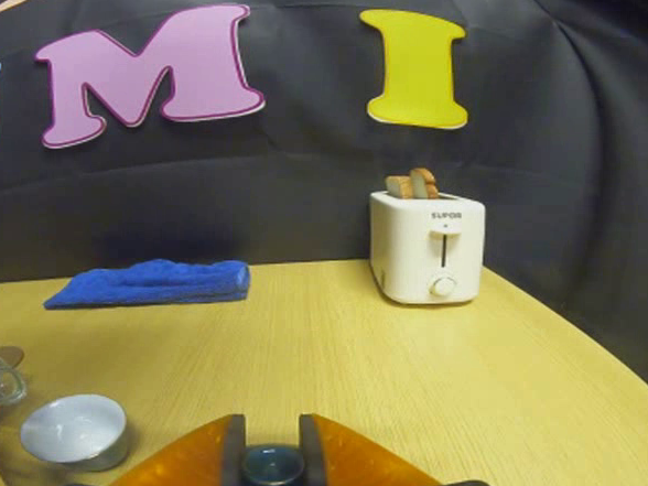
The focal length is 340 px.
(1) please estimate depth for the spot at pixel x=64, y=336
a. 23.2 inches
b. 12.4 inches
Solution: b.
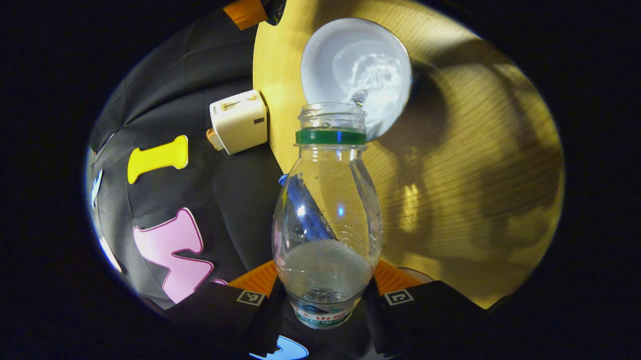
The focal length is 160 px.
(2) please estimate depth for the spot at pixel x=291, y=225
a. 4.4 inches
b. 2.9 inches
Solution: b.
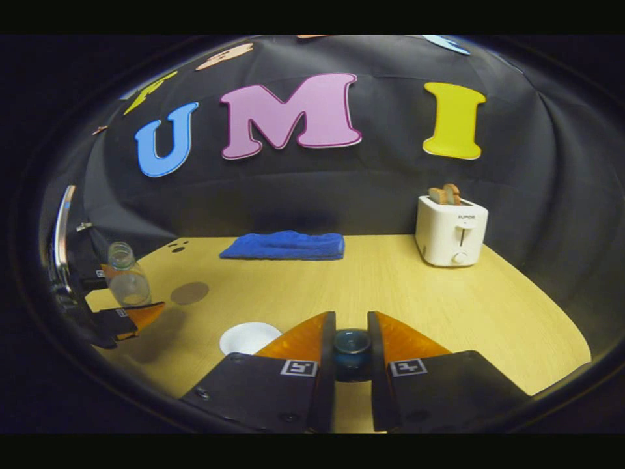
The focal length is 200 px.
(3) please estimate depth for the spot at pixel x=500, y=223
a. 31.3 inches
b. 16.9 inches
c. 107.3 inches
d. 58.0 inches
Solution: b.
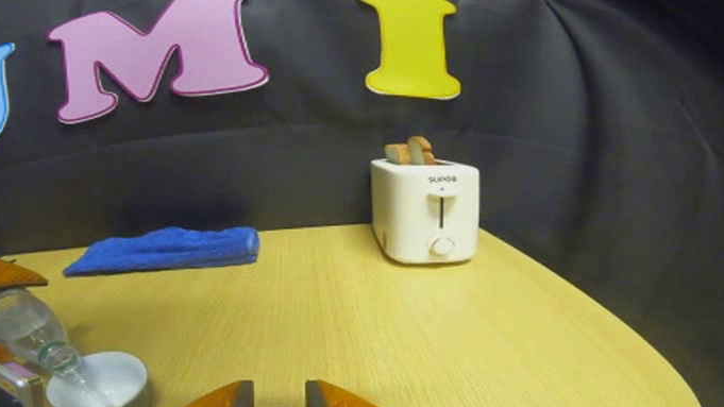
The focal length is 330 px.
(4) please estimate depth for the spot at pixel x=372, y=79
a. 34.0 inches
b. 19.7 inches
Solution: b.
